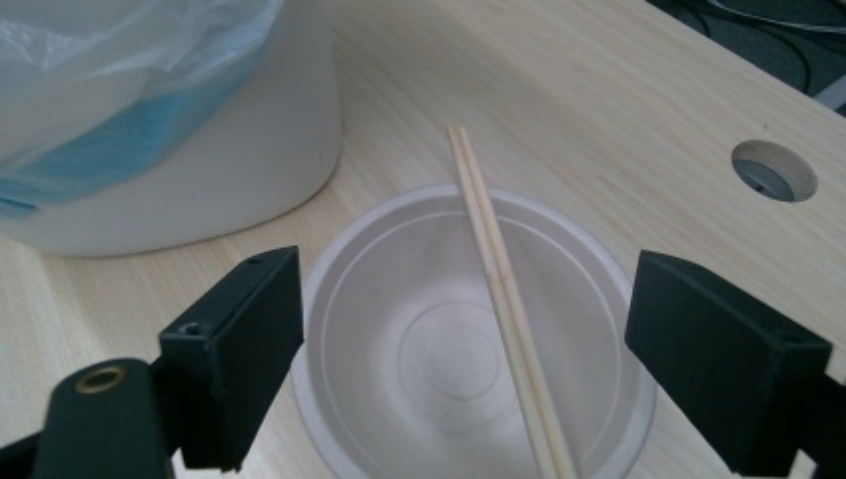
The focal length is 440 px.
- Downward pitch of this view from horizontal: 58 degrees
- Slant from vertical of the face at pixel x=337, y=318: 24 degrees
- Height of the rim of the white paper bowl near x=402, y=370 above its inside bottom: 4cm
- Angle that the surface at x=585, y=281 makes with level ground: 60 degrees
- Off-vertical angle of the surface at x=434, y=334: 89 degrees
